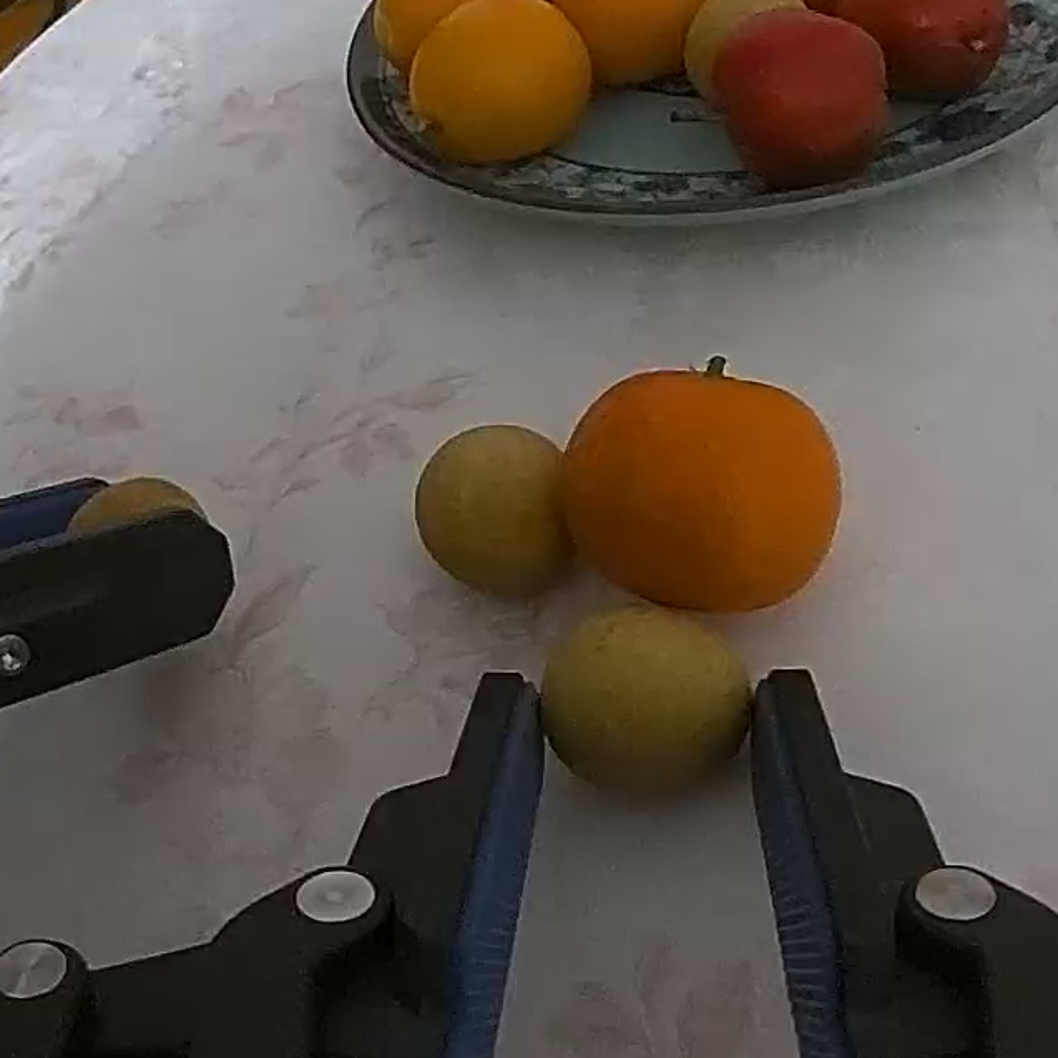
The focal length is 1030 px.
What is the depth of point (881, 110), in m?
0.16
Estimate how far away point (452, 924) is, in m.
0.07
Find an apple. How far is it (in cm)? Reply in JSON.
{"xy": [930, 10], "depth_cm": 16.8}
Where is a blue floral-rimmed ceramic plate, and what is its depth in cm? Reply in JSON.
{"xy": [645, 160], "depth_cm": 19.3}
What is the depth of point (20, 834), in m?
0.14
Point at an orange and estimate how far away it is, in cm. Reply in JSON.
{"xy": [700, 489], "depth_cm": 11.8}
